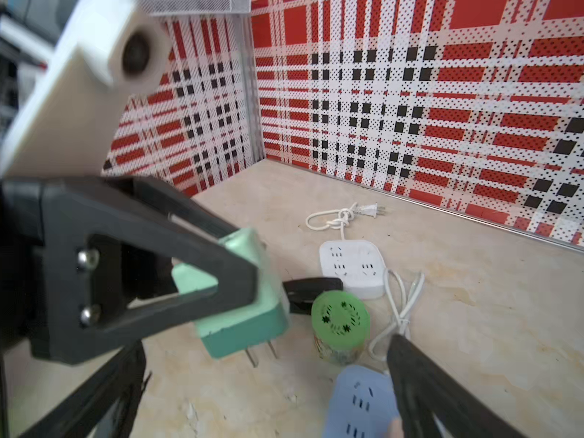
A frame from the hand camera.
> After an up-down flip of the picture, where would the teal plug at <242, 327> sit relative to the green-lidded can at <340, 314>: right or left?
left
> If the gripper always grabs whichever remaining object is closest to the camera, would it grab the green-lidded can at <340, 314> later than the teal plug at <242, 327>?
yes
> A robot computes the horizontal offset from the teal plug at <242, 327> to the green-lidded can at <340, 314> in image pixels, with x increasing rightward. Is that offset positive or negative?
positive
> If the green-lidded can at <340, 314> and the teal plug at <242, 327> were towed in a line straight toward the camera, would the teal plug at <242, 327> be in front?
yes
